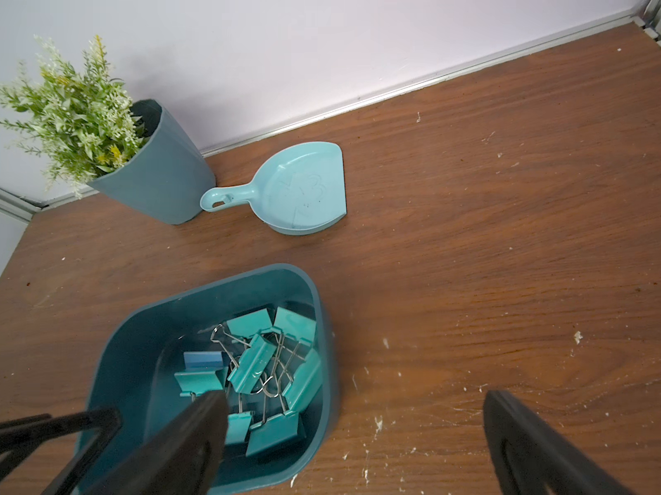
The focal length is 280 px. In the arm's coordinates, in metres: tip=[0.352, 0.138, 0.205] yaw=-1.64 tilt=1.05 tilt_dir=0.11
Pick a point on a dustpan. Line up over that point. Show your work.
Dustpan: pixel (293, 193)
Spot straight below the gripper: (401, 424)
Offset right in the picture ≈ -0.123 m
Offset up in the picture ≈ 0.270 m
Picture right, in the arm's axes = (cos(yaw), sin(yaw)) = (cos(-1.64), sin(-1.64)) = (-0.069, -0.998)
Picture up, in the arm's axes = (-sin(yaw), cos(yaw)) = (0.998, -0.069)
Move = offset right · picture right + offset up · picture up = -0.123 · (-0.069, -0.998) + 0.270 · (0.998, -0.069) = (0.278, 0.104) m
New position = tip + move = (0.352, 0.138) + (0.278, 0.104) = (0.630, 0.242) m
Length of the move = √(0.278² + 0.104²) = 0.297 m
Already lined up (within 0.02 m)? 0.297 ≥ 0.02, so no
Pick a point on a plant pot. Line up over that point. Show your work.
Plant pot: pixel (161, 182)
Spot straight below the gripper: (401, 424)
Offset right in the picture ≈ -0.279 m
Offset up in the picture ≈ 0.257 m
Picture right, in the arm's axes = (cos(yaw), sin(yaw)) = (cos(-1.64), sin(-1.64)) = (-0.069, -0.998)
Picture up, in the arm's axes = (-sin(yaw), cos(yaw)) = (0.998, -0.069)
Move = offset right · picture right + offset up · picture up = -0.279 · (-0.069, -0.998) + 0.257 · (0.998, -0.069) = (0.276, 0.261) m
New position = tip + move = (0.352, 0.138) + (0.276, 0.261) = (0.628, 0.399) m
Length of the move = √(0.276² + 0.261²) = 0.380 m
Already lined up (within 0.02 m)? 0.380 ≥ 0.02, so no
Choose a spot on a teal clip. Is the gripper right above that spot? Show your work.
Teal clip: pixel (307, 380)
Spot straight below the gripper: (401, 424)
Offset right in the picture ≈ -0.084 m
Offset up in the picture ≈ 0.033 m
Picture right, in the arm's axes = (cos(yaw), sin(yaw)) = (cos(-1.64), sin(-1.64)) = (-0.069, -0.998)
Picture up, in the arm's axes = (-sin(yaw), cos(yaw)) = (0.998, -0.069)
Move = offset right · picture right + offset up · picture up = -0.084 · (-0.069, -0.998) + 0.033 · (0.998, -0.069) = (0.039, 0.082) m
New position = tip + move = (0.352, 0.138) + (0.039, 0.082) = (0.391, 0.220) m
Length of the move = √(0.039² + 0.082²) = 0.091 m
Lined up (within 0.02 m)? 0.091 ≥ 0.02, so no
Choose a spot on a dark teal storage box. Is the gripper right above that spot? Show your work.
Dark teal storage box: pixel (134, 385)
Spot straight below the gripper: (401, 424)
Offset right in the picture ≈ -0.288 m
Offset up in the picture ≈ 0.032 m
Picture right, in the arm's axes = (cos(yaw), sin(yaw)) = (cos(-1.64), sin(-1.64)) = (-0.069, -0.998)
Picture up, in the arm's axes = (-sin(yaw), cos(yaw)) = (0.998, -0.069)
Move = offset right · picture right + offset up · picture up = -0.288 · (-0.069, -0.998) + 0.032 · (0.998, -0.069) = (0.052, 0.285) m
New position = tip + move = (0.352, 0.138) + (0.052, 0.285) = (0.404, 0.423) m
Length of the move = √(0.052² + 0.285²) = 0.290 m
Lined up (within 0.02 m)? 0.290 ≥ 0.02, so no
